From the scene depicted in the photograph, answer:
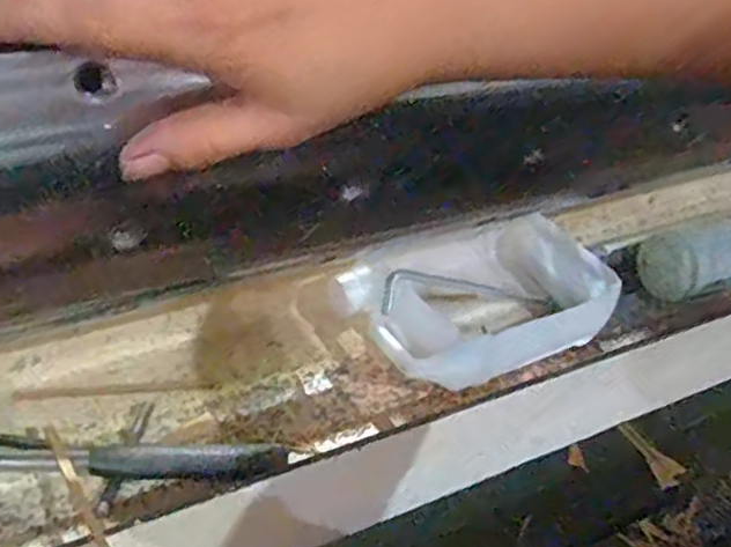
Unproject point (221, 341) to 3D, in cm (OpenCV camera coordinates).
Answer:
(-13.1, 6.2, 66.8)

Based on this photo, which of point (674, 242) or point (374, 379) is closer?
point (374, 379)

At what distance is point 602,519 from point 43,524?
2.349 ft

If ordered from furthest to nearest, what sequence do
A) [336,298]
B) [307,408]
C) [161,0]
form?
[336,298], [307,408], [161,0]

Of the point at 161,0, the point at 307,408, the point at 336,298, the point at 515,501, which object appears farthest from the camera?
the point at 515,501

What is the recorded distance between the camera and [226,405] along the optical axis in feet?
1.99

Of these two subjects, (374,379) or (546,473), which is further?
(546,473)

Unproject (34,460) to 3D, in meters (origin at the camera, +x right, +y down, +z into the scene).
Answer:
(-0.236, 0.134, 0.516)

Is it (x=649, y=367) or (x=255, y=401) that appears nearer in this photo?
(x=255, y=401)

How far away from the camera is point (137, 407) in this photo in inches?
23.49

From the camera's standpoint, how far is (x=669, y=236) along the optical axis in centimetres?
73.0

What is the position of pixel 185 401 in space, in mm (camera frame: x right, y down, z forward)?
(-149, 107, 606)

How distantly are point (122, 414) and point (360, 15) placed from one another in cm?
42.5

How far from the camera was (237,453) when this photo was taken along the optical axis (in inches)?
21.19

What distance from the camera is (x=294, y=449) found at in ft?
1.88

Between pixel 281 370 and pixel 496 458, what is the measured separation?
20.0 cm

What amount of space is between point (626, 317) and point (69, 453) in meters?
0.53

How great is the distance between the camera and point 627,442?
972 millimetres

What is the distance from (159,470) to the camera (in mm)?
525

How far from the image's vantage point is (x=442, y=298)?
699 mm

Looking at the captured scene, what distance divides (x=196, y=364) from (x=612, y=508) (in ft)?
2.01

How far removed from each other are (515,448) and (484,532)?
37.2 centimetres

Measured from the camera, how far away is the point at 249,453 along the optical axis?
53.9 centimetres
